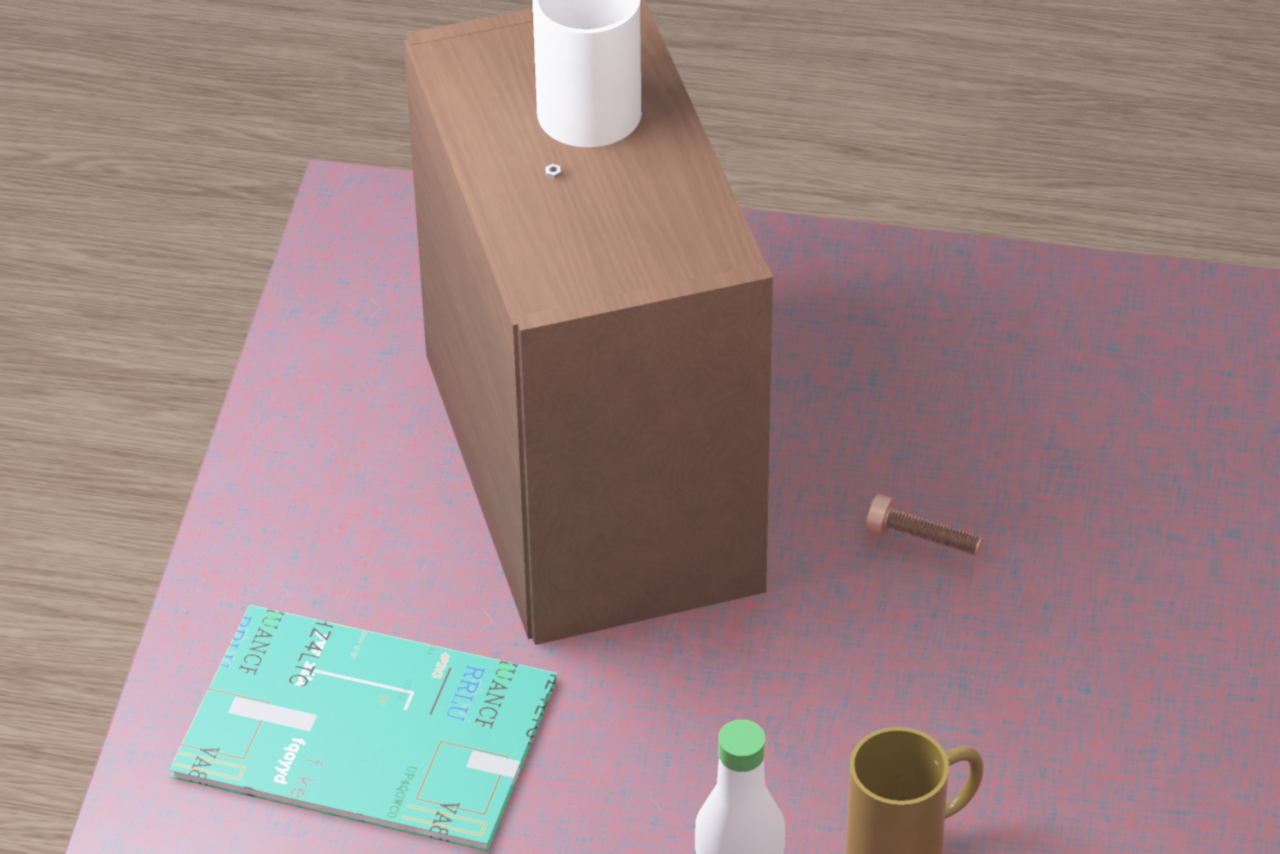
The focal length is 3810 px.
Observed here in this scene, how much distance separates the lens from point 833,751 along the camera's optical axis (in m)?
2.77

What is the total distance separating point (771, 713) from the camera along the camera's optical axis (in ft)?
9.15

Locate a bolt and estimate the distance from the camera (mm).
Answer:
(917, 526), 2889 mm

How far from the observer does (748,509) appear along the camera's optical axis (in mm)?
2799

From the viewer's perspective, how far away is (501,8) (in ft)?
14.73

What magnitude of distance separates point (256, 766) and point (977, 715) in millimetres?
527

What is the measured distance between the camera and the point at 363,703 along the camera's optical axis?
2789 mm

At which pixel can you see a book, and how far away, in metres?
(365, 727), 2.773 metres

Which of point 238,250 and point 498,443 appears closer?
point 498,443

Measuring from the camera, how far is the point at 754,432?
274.2cm

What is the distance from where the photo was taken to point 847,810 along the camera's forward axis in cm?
272.8

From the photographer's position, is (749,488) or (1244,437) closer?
(749,488)

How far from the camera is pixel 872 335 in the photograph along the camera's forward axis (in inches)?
120.55

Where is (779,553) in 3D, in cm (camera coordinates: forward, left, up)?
(290.0, -10.6, -9.6)

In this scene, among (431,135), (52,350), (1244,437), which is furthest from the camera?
(52,350)

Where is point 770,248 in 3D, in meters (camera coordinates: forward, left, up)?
(3.134, -0.107, 0.147)

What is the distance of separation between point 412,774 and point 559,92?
50.1 cm

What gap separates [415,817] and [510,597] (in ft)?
0.74

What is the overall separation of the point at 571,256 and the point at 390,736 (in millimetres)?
386
